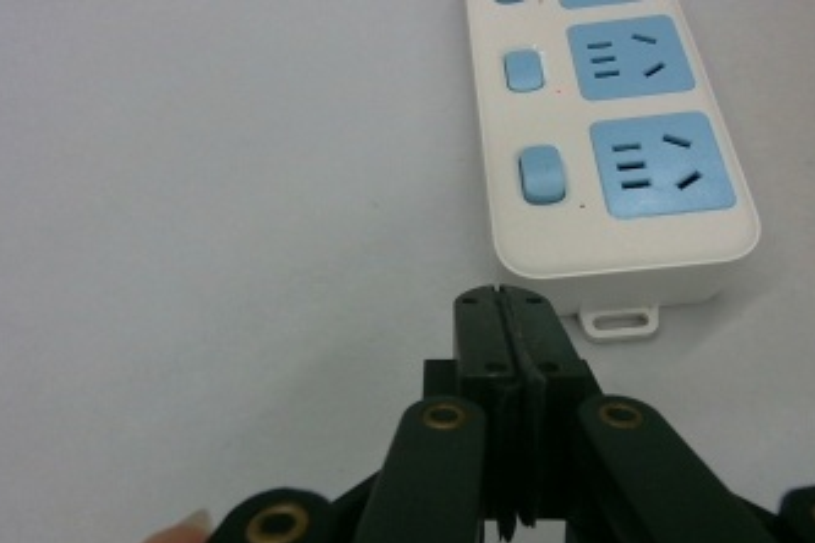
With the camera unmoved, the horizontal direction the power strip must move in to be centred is left.
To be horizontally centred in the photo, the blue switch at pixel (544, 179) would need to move left.
